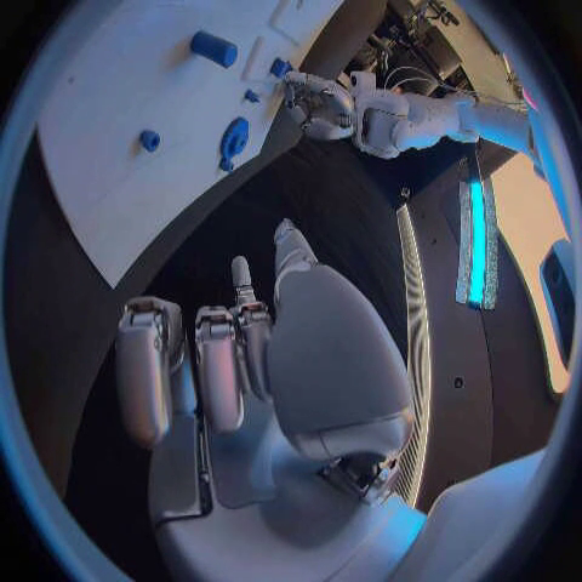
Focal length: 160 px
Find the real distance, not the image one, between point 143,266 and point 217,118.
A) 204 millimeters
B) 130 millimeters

A)

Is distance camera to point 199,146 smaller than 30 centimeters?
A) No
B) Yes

B)

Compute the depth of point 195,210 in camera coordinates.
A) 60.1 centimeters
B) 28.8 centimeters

B)

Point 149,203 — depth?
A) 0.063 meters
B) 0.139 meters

B)

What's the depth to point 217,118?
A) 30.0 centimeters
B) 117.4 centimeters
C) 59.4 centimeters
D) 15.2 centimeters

D)

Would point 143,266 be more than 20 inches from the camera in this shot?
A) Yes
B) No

B)

